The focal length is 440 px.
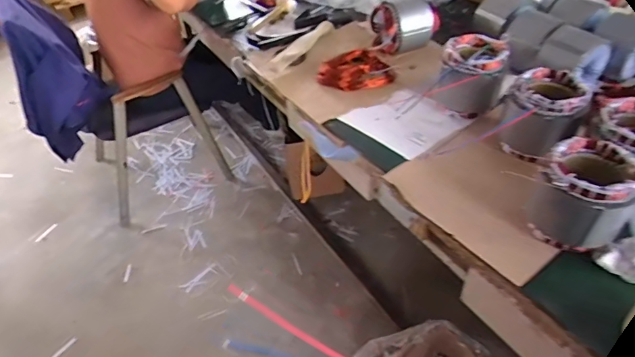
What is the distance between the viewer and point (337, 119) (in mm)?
1221

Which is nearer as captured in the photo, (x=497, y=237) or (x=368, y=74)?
(x=497, y=237)

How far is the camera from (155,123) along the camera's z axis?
1.925 metres

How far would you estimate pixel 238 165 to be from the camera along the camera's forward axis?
2408 millimetres

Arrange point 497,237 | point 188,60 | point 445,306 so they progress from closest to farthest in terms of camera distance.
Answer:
point 497,237
point 445,306
point 188,60

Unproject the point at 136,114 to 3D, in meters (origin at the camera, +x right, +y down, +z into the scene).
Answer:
(-0.772, -0.274, 1.865)

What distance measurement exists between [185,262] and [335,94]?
1060mm

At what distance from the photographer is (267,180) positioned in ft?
7.422

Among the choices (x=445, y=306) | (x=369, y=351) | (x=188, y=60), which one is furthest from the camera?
(x=188, y=60)

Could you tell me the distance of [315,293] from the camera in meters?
1.727

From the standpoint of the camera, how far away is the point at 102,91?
1.691m

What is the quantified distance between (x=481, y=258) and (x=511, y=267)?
53 millimetres

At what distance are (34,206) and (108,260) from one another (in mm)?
524

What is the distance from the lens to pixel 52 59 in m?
1.491

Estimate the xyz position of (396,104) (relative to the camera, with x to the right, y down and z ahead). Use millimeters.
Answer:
(222, -210, 1254)

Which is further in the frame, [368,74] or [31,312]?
[31,312]

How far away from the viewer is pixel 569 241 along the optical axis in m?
0.833

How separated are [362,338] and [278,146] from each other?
1.275 m

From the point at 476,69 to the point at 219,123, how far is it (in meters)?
1.815

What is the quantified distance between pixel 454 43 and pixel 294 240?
1.070m

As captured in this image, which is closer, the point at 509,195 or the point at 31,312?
the point at 509,195

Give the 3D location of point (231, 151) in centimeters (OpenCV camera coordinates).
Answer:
(-50.1, -15.7, 255.1)

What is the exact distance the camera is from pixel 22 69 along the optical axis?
1460mm
